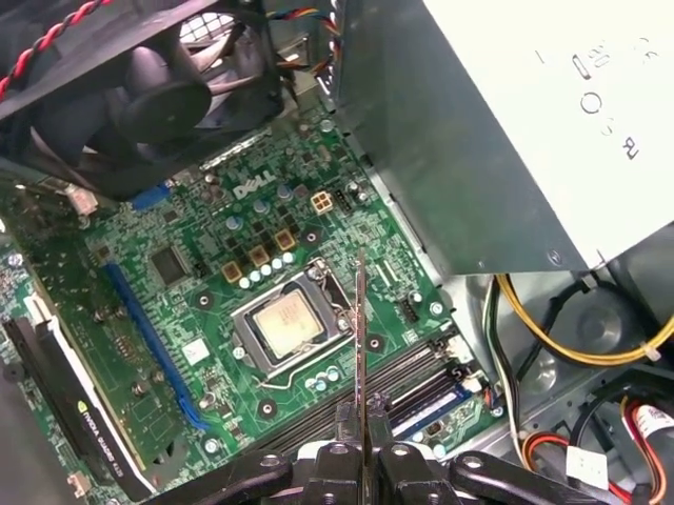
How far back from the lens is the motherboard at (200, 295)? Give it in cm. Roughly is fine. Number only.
25
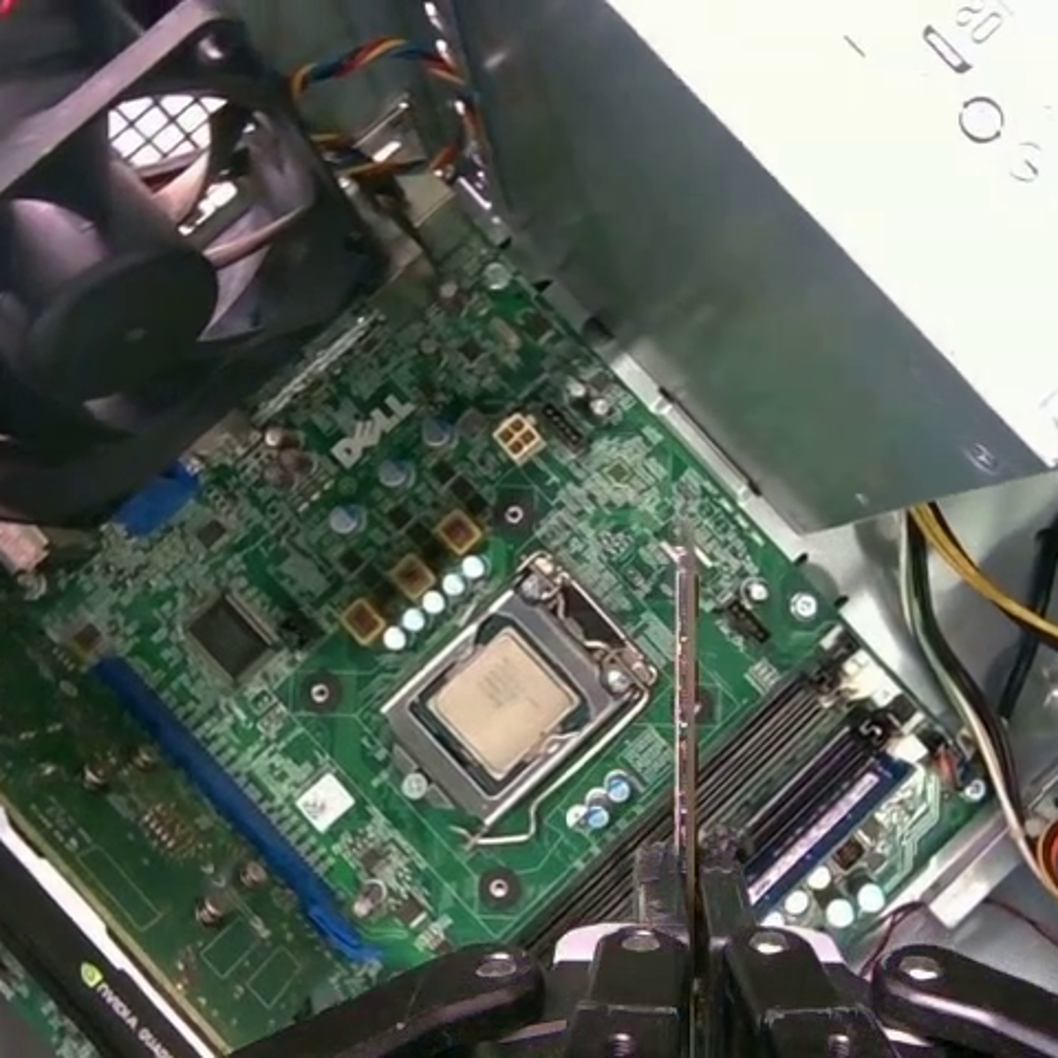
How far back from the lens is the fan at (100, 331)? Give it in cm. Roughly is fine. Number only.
15
